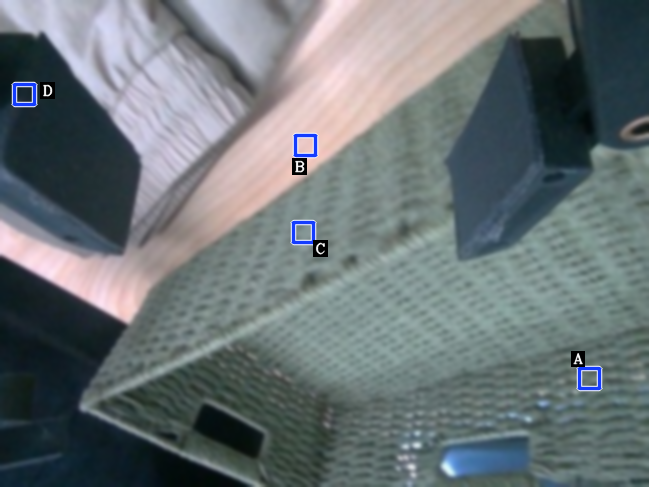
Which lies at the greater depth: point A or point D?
point A
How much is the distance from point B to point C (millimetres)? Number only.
70
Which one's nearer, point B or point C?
point C
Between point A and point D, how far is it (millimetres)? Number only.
384
